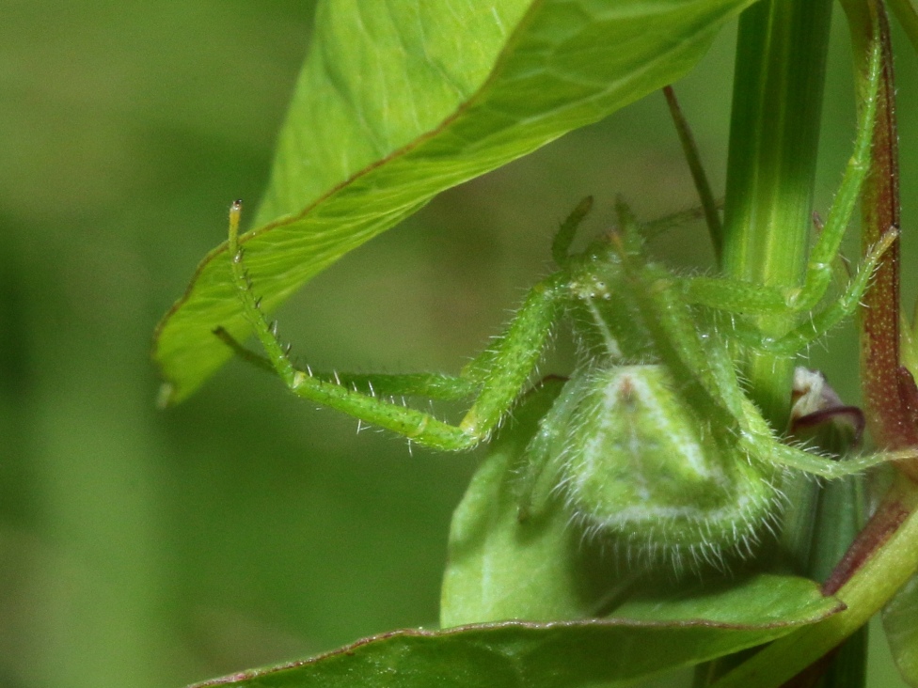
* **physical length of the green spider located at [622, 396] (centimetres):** 1.7
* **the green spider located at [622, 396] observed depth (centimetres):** 4.0
